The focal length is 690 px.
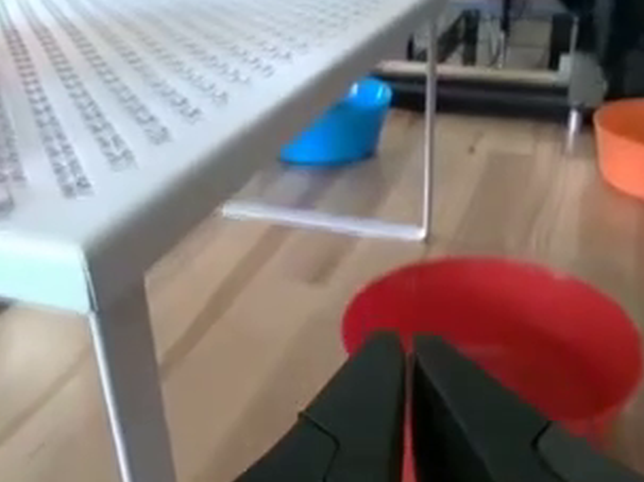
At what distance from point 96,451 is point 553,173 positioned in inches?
15.62

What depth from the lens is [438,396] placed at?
0.083 m

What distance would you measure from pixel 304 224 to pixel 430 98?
12.6 cm

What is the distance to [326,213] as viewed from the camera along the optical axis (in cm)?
49.3

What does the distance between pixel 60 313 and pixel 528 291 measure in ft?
0.856

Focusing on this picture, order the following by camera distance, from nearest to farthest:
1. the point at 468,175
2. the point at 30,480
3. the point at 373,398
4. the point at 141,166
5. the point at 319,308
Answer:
the point at 373,398, the point at 141,166, the point at 30,480, the point at 319,308, the point at 468,175

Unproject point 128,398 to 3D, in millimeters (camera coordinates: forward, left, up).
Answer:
(144, 40, -33)

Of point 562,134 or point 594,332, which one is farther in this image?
point 562,134

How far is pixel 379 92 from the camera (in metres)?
0.608

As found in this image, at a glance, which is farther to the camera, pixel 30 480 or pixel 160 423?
pixel 30 480

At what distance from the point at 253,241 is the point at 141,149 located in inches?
11.75

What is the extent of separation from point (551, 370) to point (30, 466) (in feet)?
0.765

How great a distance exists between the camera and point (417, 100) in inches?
27.34

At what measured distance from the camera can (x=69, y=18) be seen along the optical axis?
1.089 ft

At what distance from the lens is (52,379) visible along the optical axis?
1.139 ft

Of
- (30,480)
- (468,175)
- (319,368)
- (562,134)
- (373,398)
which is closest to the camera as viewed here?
(373,398)

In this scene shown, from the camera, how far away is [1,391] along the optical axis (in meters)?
0.339

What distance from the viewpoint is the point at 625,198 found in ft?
1.619

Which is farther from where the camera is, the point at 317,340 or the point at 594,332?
the point at 317,340

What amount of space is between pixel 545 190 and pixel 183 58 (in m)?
0.340

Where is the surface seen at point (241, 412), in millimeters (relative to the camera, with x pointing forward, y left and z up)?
(317, 37, -79)

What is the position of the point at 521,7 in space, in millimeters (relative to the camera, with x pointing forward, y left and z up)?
(1610, -474, 553)

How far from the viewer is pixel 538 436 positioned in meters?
0.069
